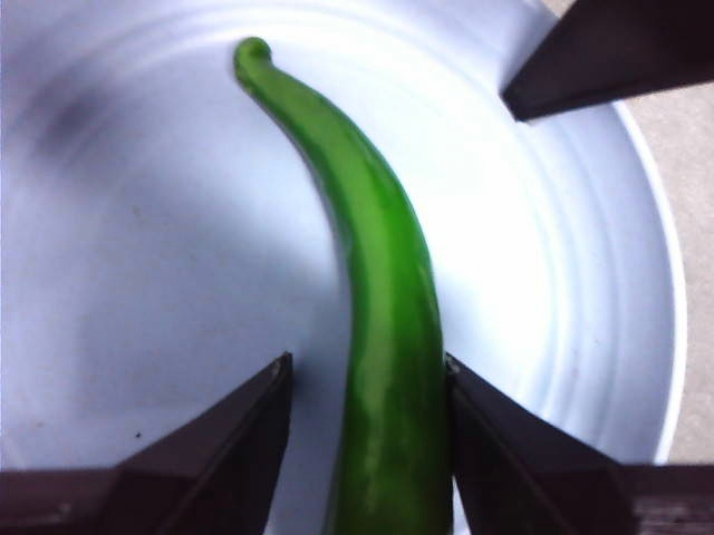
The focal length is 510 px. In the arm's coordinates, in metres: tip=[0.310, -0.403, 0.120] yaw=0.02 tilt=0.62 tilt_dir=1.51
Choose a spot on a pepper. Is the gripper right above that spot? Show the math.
Pepper: pixel (379, 336)
Where the gripper would land: (365, 370)
Gap right in the picture ≈ 0.002 m
Gap up in the picture ≈ 0.006 m
Picture right, in the arm's axes = (cos(yaw), sin(yaw)) = (cos(0.02), sin(0.02)) = (1.000, 0.020)
Picture up, in the arm's axes = (-sin(yaw), cos(yaw)) = (-0.020, 1.000)
Move = gap right · picture right + gap up · picture up = 0.002 · (1.000, 0.020) + 0.006 · (-0.020, 1.000) = (0.002, 0.006) m
Goal = tip + move = (0.310, -0.403) + (0.002, 0.006) = (0.312, -0.397) m
Distance to move = √(0.002² + 0.006²) = 0.006 m
Lined up (within 0.02 m)? 0.006 < 0.02, so yes
